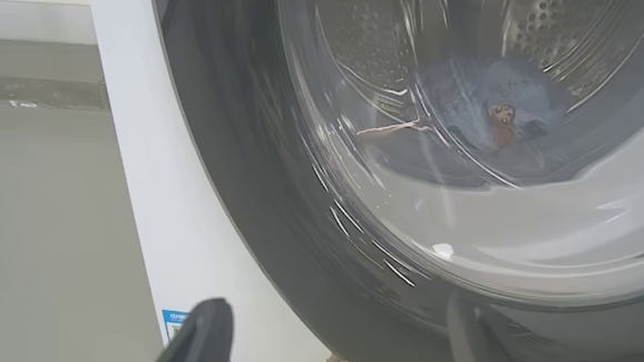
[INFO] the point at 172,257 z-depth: 512 millimeters
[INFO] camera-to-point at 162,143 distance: 448 millimeters
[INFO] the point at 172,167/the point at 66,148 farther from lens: the point at 66,148
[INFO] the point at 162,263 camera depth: 519 millimeters
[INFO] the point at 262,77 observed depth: 390 millimeters
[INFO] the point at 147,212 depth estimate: 487 millimeters
